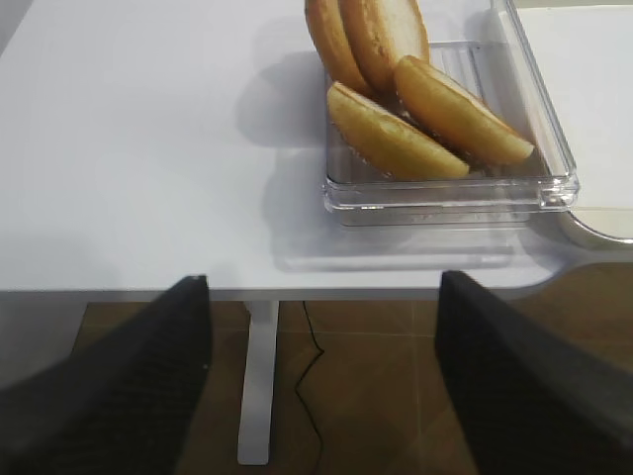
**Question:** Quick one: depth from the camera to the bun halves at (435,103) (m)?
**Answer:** 0.266 m.

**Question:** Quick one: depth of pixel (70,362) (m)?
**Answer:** 0.077 m.

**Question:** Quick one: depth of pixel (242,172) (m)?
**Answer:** 0.336 m.

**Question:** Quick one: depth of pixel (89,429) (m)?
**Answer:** 0.062 m.

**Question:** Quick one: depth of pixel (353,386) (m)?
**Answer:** 0.984 m.

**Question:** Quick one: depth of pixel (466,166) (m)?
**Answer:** 0.268 m.

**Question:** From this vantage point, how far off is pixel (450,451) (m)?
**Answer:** 0.917 m.

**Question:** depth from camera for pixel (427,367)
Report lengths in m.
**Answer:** 0.999 m.

